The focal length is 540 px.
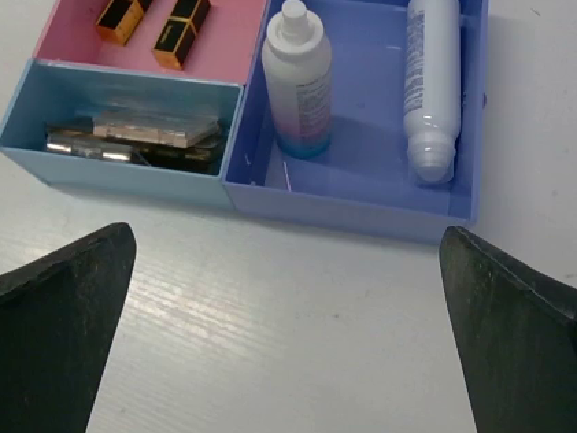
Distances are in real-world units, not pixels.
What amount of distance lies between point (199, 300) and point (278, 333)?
0.064 m

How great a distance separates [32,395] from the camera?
0.333 feet

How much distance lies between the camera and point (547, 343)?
0.277 feet

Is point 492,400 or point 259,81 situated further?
point 259,81

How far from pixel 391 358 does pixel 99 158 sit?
24.6 centimetres

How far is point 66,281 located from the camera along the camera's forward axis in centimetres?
11.3

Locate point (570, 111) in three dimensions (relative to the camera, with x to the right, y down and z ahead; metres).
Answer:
(0.235, -0.087, 0.432)

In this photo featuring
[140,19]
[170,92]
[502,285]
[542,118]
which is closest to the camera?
[502,285]

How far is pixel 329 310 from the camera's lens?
1.306 ft

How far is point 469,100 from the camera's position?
0.385 m

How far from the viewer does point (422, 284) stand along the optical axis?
0.398m

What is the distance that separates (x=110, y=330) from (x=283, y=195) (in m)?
0.228

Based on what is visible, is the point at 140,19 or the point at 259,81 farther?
the point at 140,19

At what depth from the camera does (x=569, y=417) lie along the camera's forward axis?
7.8 centimetres

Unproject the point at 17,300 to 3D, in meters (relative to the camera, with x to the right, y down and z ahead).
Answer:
(-0.047, 0.014, 0.095)

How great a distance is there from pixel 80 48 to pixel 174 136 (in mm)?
154

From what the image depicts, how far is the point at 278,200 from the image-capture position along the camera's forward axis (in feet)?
1.216

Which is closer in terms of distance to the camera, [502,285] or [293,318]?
[502,285]

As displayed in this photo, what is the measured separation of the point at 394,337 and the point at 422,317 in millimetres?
26

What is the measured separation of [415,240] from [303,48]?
174 millimetres

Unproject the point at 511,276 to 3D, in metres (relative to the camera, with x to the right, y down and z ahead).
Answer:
(0.043, 0.011, 0.103)

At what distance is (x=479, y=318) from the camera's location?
4.59 inches

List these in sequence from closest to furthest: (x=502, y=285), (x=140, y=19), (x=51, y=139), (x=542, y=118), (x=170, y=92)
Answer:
(x=502, y=285) < (x=51, y=139) < (x=170, y=92) < (x=542, y=118) < (x=140, y=19)
